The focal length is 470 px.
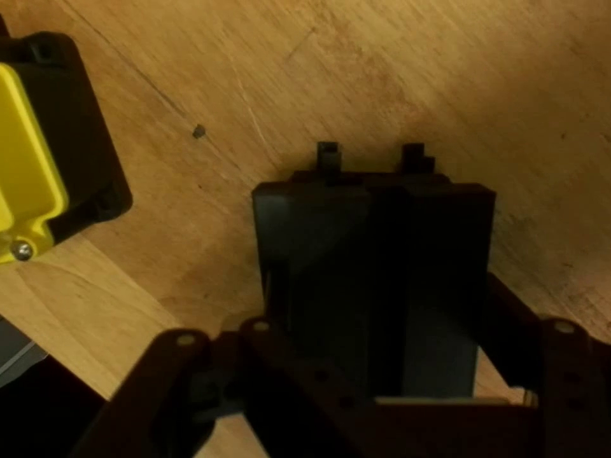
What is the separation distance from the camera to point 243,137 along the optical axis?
0.650 feet

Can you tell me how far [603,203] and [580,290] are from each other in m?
0.039

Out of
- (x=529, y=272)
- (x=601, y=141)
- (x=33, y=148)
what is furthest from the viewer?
(x=529, y=272)

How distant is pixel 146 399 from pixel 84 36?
162 millimetres

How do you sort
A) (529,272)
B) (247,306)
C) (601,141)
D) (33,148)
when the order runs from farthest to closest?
(247,306) → (529,272) → (601,141) → (33,148)

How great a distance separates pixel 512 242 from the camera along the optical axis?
0.201 metres

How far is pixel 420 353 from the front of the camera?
0.158 m

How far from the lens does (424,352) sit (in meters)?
0.158

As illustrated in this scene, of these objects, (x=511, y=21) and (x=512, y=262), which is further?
(x=512, y=262)

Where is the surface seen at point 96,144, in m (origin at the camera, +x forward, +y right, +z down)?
(0.193, -0.087, -0.035)

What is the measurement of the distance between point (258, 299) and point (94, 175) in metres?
0.091

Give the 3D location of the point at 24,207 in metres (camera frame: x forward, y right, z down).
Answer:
(0.151, -0.092, -0.007)

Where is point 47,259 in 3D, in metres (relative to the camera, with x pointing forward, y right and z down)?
(0.228, -0.127, 0.015)

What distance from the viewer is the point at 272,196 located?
0.152 m

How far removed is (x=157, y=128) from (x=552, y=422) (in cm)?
17.8

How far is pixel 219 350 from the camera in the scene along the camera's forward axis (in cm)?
11.8

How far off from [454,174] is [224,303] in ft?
0.397

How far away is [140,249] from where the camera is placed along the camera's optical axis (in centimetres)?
22.1

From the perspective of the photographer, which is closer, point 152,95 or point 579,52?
point 579,52

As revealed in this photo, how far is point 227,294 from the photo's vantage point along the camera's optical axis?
224 mm

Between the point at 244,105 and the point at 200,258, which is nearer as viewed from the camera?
the point at 244,105

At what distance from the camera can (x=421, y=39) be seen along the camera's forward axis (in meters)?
0.179

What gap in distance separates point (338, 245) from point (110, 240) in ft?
0.411
